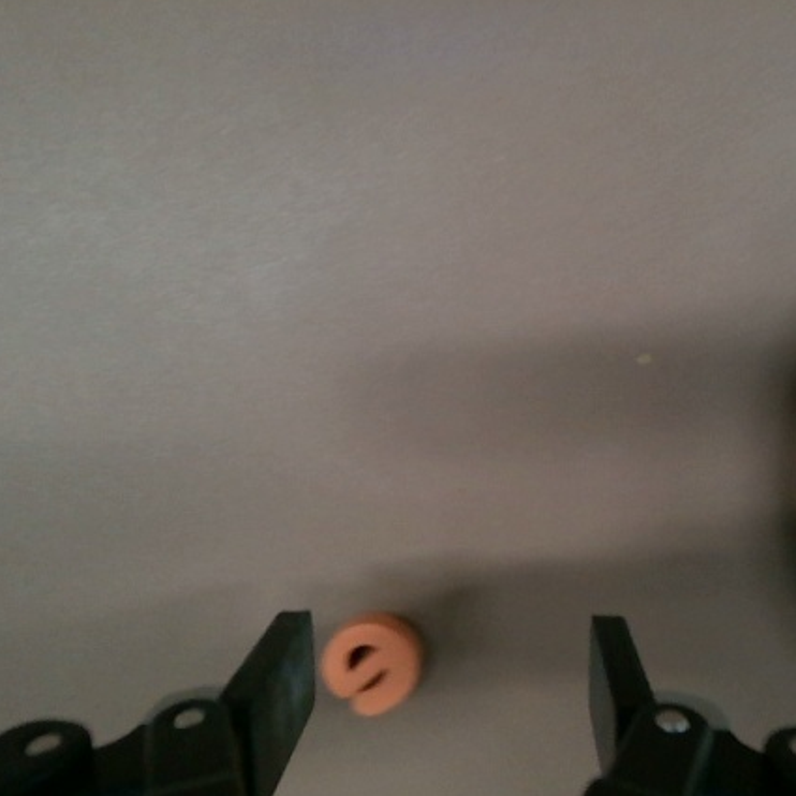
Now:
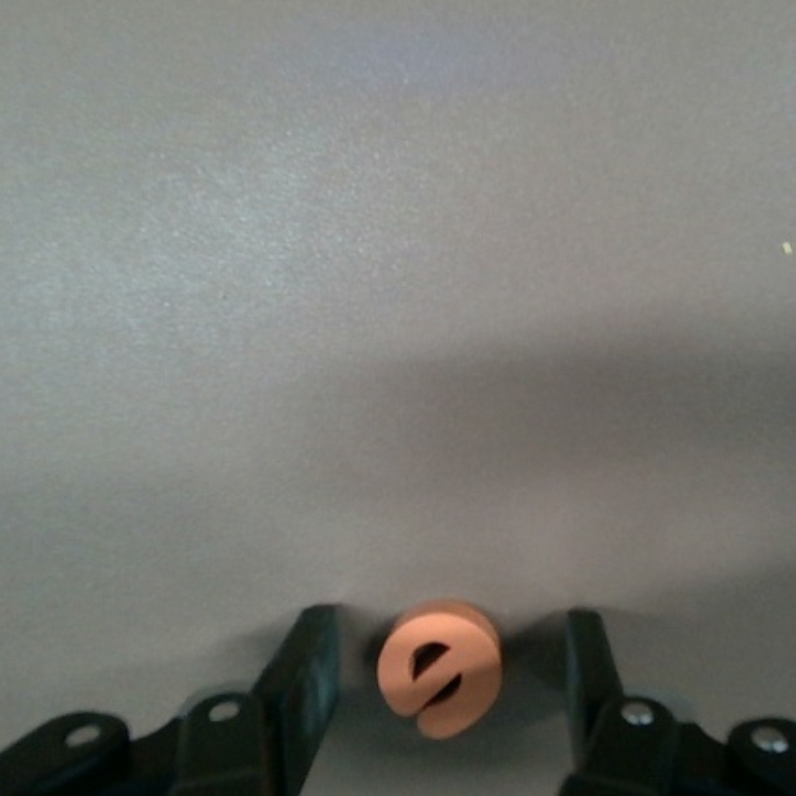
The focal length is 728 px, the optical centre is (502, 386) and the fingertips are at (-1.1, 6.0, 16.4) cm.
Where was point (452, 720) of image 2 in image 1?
[379, 701]
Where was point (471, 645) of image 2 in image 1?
[397, 648]
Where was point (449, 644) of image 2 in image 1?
[379, 647]
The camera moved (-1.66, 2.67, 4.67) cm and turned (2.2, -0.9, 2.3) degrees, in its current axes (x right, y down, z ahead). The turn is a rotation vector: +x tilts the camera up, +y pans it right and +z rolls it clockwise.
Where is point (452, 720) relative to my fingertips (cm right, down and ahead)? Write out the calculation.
Same point in image 1: (379, 701)
Lens distortion: small
Corrected for the turn = (379, 701) rotated by (-2.2, 0.9, -2.3) degrees = (402, 739)
Shift in x = 402 - 452 = -50 px
Pixels from centre = 402 - 502 = -100 px
Depth = (focal length · move right - pixels from centre · move ahead) / shift = (728 · (-1.66) - (-100) · 4.67) / (-50) = (-1208.48 - (-467)) / (-50) = -741.48 / (-50) = 14.8 cm
Right of the camera = (x - centre x) · depth / focal length = (452 - 502) · 14.8 / 728 = -1.0 cm
Down from the camera = (y - centre y) · depth / focal length = (720 - 386) · 14.8 / 728 = 6.8 cm
Offset = (right, down, depth) - fingertips = (-1.0, 6.8, 14.8) - (-1.1, 6.0, 16.4) = (0.1, 0.8, -1.6) cm
Between the fingers? yes
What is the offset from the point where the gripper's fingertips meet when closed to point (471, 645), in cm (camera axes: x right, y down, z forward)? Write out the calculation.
Same point in image 1: (397, 648)
Lens distortion: small
Corrected for the turn = (397, 648) rotated by (-2.2, 0.9, -2.3) degrees = (418, 683)
Shift in x = 418 - 471 = -53 px
Pixels from centre = 418 - 502 = -84 px
Depth = (focal length · move right - pixels from centre · move ahead) / shift = (728 · (-1.66) - (-84) · 4.67) / (-53) = (-1208.48 - (-392.28)) / (-53) = -816.2 / (-53) = 15.4 cm
Right of the camera = (x - centre x) · depth / focal length = (471 - 502) · 15.4 / 728 = -0.7 cm
Down from the camera = (y - centre y) · depth / focal length = (645 - 386) · 15.4 / 728 = 5.5 cm
Offset = (right, down, depth) - fingertips = (-0.7, 5.5, 15.4) - (-1.1, 6.0, 16.4) = (0.4, -0.5, -1.0) cm
Between the fingers? yes
